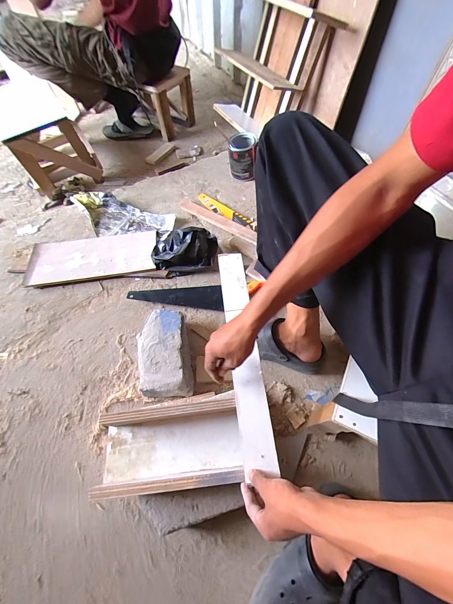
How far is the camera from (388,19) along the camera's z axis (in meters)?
0.755

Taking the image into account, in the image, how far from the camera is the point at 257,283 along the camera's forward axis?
2.591 feet

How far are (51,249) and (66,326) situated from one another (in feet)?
0.962

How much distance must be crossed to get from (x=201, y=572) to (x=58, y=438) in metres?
0.405

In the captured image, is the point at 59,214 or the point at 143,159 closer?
the point at 59,214

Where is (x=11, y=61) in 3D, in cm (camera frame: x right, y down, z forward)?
(-76.2, -85.1, 94.5)

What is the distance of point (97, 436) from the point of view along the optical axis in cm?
61.3

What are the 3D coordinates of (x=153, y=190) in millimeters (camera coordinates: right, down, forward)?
(-281, -429, 1024)

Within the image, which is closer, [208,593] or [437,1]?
[208,593]

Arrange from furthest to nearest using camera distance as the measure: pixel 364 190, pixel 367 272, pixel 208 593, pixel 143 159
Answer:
1. pixel 143 159
2. pixel 208 593
3. pixel 367 272
4. pixel 364 190

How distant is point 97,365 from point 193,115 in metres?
1.265

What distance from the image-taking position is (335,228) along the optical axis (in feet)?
1.085

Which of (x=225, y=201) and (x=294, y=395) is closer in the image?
(x=294, y=395)

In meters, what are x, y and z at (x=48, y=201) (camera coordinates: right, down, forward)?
(-0.697, -0.393, 1.046)

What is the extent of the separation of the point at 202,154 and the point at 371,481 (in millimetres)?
1284

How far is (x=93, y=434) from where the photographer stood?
61.4cm

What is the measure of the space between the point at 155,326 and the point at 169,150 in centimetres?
90.6

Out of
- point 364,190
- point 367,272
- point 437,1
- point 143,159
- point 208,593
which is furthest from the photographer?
point 143,159

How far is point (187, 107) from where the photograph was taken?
1.240 m

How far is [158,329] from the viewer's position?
2.174ft

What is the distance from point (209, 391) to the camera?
0.648m

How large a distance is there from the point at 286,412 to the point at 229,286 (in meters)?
0.323

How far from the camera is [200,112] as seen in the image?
142.2cm
